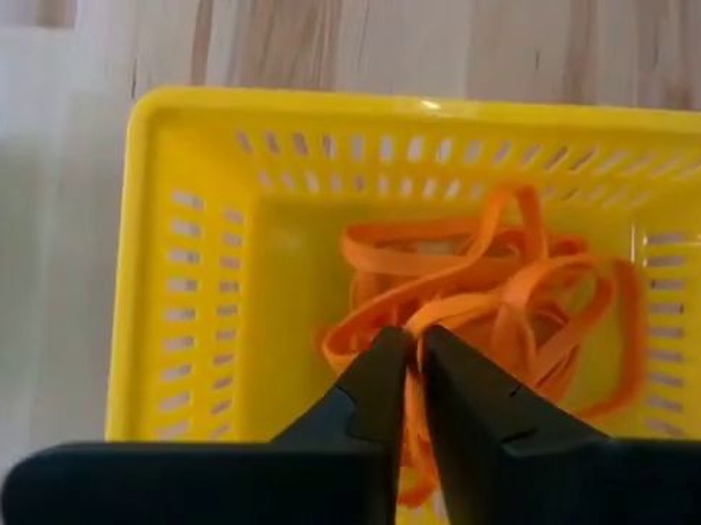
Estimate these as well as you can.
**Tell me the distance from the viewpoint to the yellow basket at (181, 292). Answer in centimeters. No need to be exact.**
11 centimeters

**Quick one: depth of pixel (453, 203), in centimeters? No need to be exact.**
14 centimeters

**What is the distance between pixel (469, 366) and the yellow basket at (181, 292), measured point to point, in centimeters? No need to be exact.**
7 centimeters

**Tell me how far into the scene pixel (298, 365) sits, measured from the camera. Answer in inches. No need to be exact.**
6 inches

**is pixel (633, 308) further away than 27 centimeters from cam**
Nope

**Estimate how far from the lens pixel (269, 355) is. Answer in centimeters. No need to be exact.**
15 centimeters

